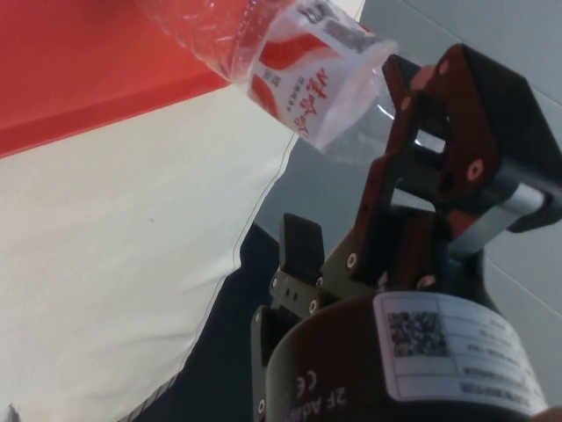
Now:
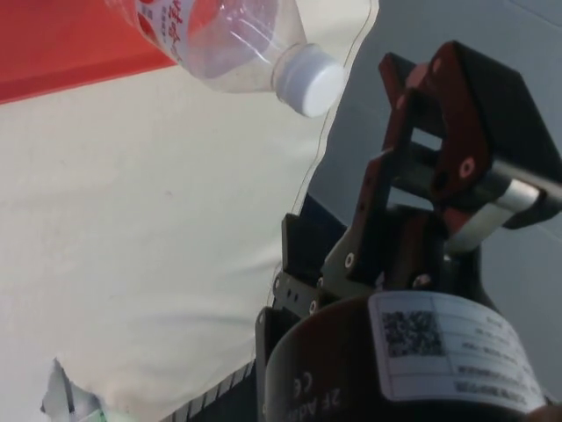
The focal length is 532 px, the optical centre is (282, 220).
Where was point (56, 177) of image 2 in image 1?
[59, 215]
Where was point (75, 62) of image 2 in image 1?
[107, 96]
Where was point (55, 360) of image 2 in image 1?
[10, 406]
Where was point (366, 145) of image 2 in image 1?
hidden
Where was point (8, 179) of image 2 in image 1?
[13, 223]
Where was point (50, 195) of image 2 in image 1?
[48, 235]
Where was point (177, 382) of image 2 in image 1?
[112, 405]
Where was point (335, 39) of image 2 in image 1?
hidden
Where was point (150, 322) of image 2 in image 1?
[104, 350]
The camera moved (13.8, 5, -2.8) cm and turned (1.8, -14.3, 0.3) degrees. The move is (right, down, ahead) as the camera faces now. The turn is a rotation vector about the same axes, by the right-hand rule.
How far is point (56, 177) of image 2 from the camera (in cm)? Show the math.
Same point in image 1: (59, 215)
Lens distortion: small
Corrected for the turn = (59, 215) rotated by (-1.8, 14.3, -0.3) degrees = (203, 232)
Disparity in x = 203 − 56 = 147 px
Pixels from centre = 203 − 282 = -79 px
Depth = (focal length × move right − pixels from centre × move ahead) / disparity = (532 × 13.8 − (-79) × (-2.8)) / 147 = (7341.6 − 221.2) / 147 = 7120.4 / 147 = 48.4 cm
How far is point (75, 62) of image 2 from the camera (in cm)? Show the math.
Same point in image 1: (107, 96)
Lens distortion: small
Corrected for the turn = (107, 96) rotated by (-1.8, 14.3, -0.3) degrees = (246, 120)
Disparity in x = 246 − 75 = 171 px
Pixels from centre = 246 − 282 = -36 px
Depth = (focal length × move right − pixels from centre × move ahead) / disparity = (532 × 13.8 − (-36) × (-2.8)) / 171 = (7341.6 − 100.8) / 171 = 7240.8 / 171 = 42.3 cm
